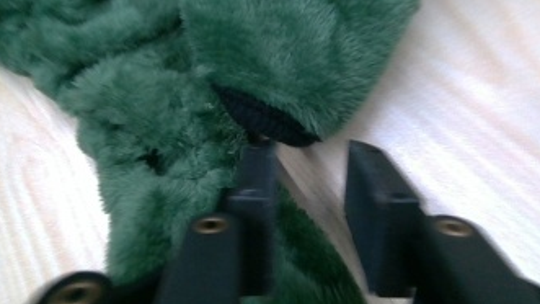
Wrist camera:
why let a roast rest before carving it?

Resting helps the meat hold on to its juices, so less runs out when you cut it.

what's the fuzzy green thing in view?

It looks like a piece of soft plush fabric, possibly a garment.

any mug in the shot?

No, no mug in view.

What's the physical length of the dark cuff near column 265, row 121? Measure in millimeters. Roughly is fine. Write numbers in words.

twenty-eight millimetres

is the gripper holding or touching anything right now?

The jaws are open with nothing clearly gripped, though the left finger seems to be at or against the dark ribbed edge of the green fabric.

